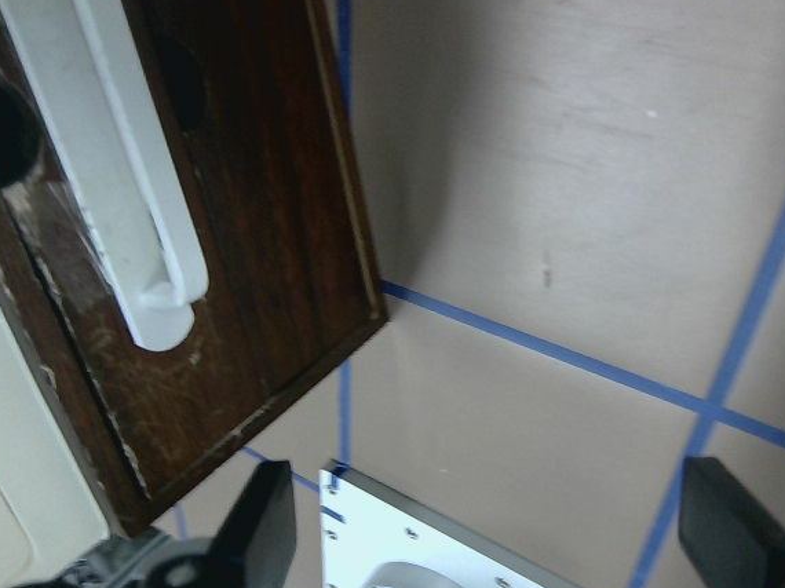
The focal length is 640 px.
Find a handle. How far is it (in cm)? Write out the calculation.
Location: (72, 36)
Edges: (66, 173), (162, 135)
Size in the image = √((162 − 66)² + (173 − 135)²) = 103 px
Actual size ≈ 3.8 cm
Depth = focal length × actual size ÷ size in the image = 640 × 3.8 ÷ 103 = 23.6 cm
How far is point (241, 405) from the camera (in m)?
0.320
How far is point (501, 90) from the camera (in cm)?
31.5
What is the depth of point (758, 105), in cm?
26.4
